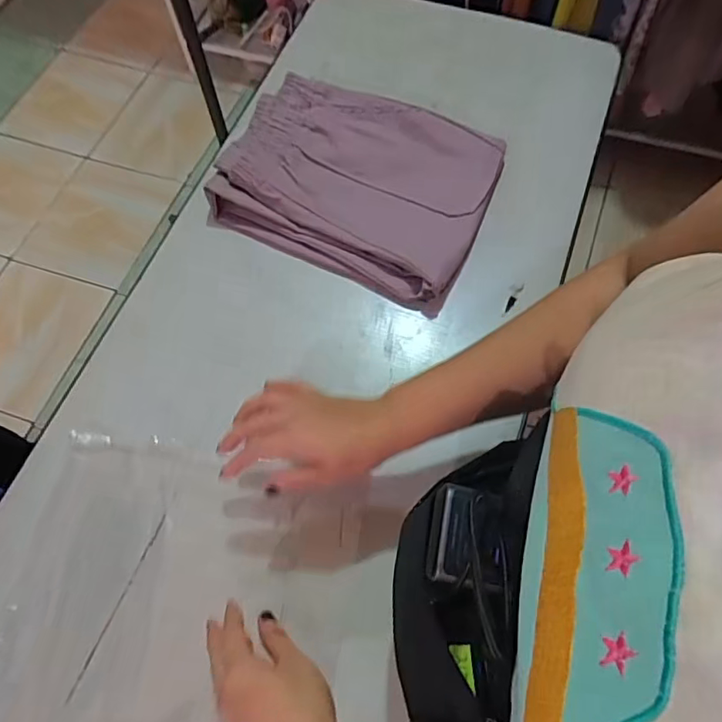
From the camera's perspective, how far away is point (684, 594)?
0.531 feet

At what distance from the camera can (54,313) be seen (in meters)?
1.500

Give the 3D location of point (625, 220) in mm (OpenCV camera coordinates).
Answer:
(792, -414, 1622)

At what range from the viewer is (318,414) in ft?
1.466

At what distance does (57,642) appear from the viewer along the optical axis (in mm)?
467

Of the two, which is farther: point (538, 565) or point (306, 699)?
point (306, 699)

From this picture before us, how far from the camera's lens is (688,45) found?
50.97 inches

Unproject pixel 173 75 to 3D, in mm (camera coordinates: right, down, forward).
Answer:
(-581, -888, 1815)

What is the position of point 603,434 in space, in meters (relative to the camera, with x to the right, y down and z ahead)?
(0.097, 0.030, 0.211)

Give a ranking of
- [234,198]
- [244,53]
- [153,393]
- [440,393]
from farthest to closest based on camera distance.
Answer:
[244,53] → [234,198] → [153,393] → [440,393]

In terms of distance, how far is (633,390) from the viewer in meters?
0.206

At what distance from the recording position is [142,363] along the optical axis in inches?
22.83

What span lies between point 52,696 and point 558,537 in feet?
1.505

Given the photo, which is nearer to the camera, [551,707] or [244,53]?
[551,707]

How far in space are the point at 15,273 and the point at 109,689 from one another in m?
1.356

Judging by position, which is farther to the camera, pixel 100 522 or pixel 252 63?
pixel 252 63

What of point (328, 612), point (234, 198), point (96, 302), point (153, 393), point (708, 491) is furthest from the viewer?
point (96, 302)

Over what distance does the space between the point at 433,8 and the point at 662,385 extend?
79.5 cm

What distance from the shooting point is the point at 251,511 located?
0.509 metres

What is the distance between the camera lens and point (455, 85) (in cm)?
76.4

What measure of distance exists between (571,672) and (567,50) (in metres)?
0.811

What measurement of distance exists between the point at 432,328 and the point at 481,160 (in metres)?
0.215

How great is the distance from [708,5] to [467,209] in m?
1.050
